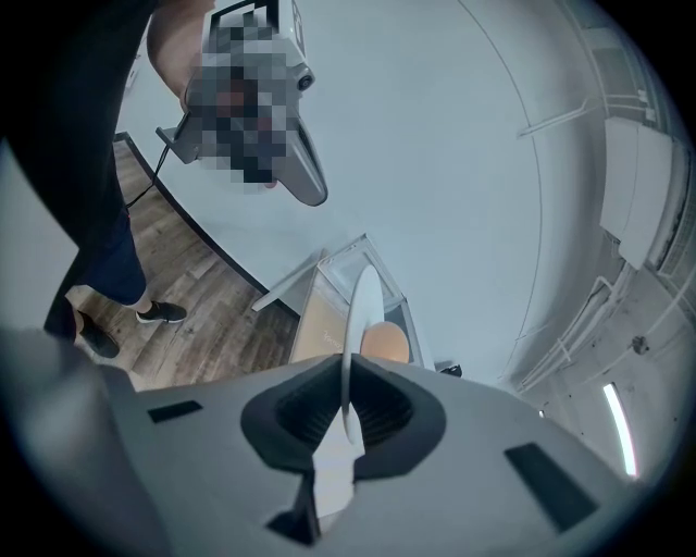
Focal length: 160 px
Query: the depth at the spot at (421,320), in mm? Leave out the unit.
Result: 1376
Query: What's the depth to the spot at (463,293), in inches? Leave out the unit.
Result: 45.7
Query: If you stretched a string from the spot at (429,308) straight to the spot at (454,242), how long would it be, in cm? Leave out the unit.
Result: 60.8
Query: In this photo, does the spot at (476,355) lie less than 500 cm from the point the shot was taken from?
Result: yes
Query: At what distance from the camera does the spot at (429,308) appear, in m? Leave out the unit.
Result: 1.276
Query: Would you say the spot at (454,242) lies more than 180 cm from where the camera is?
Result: no
